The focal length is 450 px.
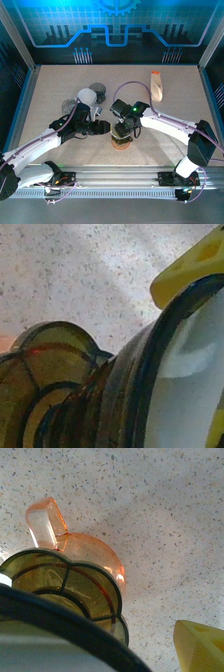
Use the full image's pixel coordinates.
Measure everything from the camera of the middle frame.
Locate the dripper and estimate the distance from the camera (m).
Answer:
[70, 439], 0.129 m

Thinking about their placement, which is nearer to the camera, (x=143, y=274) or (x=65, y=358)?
(x=65, y=358)

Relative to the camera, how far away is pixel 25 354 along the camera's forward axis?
0.531 feet

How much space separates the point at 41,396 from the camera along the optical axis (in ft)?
0.54

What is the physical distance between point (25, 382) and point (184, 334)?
7.6 centimetres

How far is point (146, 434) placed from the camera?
0.305 feet

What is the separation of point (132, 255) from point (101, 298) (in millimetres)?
58

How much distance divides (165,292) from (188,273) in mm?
14

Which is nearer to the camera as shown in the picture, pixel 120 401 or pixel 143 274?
pixel 120 401

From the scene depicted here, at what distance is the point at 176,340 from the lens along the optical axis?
0.10 metres

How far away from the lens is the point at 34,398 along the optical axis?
0.533 ft

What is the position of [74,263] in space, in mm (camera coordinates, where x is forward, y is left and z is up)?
(324, 27, 51)

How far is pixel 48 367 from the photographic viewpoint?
0.17 m

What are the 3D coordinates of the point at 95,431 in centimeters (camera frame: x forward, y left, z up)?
(11.1, 0.4, -2.4)

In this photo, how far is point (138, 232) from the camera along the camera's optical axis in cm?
38.9

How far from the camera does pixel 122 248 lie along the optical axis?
370 mm

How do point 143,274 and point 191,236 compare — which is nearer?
point 143,274

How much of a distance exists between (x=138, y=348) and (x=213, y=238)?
91mm
